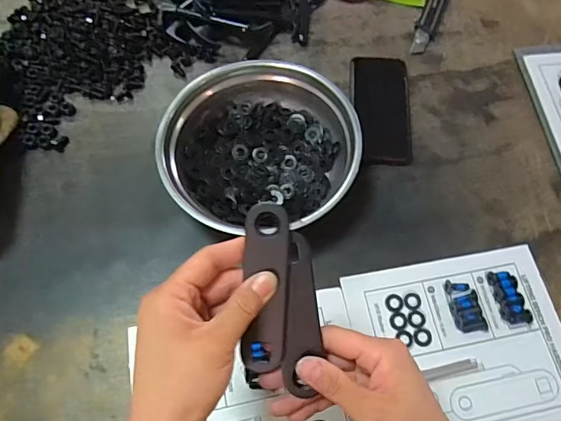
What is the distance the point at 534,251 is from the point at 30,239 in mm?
576

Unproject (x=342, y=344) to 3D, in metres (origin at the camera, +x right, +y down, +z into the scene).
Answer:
(0.042, 0.092, 0.290)

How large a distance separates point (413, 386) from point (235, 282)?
0.135 metres

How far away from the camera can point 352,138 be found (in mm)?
497

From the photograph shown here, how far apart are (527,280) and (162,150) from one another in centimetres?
43.0

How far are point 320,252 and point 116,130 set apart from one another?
0.309m

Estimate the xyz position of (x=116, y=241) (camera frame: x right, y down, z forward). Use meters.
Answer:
(-0.183, 0.037, 0.516)

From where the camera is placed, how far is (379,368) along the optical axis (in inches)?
10.91

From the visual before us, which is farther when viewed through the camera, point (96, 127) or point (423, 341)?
point (96, 127)

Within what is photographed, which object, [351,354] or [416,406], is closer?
[416,406]

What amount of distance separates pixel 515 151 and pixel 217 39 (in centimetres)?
43.5

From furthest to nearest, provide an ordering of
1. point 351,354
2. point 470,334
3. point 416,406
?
point 470,334 > point 351,354 > point 416,406

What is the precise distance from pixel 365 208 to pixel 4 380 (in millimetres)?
412

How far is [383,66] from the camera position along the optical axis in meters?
0.591

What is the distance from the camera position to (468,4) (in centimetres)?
66.9

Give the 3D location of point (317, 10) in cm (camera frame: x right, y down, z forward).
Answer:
(5.7, -29.9, 67.5)

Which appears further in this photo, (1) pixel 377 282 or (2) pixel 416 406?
(1) pixel 377 282

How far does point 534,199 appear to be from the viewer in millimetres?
516

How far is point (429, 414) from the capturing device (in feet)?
0.856

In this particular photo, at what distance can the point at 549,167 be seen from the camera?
1.753 feet

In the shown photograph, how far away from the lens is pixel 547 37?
0.640 metres

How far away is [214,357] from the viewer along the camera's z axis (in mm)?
248

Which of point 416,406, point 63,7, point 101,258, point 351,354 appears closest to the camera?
point 416,406
